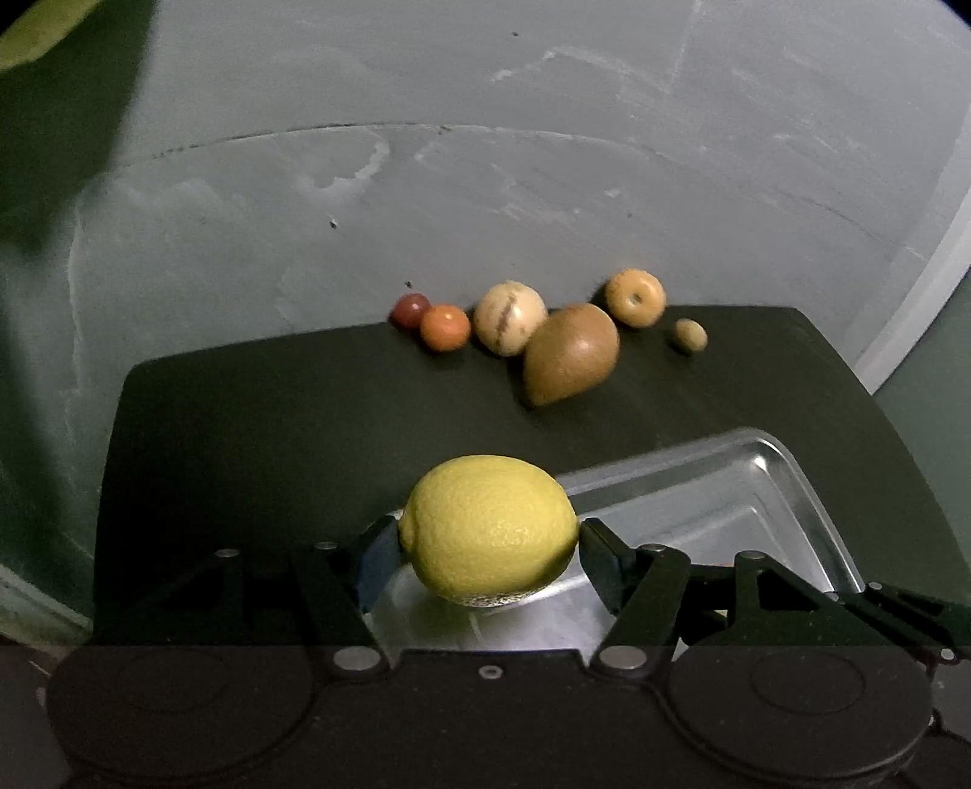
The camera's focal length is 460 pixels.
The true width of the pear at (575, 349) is 0.064 m.
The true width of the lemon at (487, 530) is 0.055 m.
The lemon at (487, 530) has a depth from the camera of 0.134 m.
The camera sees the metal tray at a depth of 0.275 m.
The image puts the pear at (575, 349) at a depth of 0.273 m.
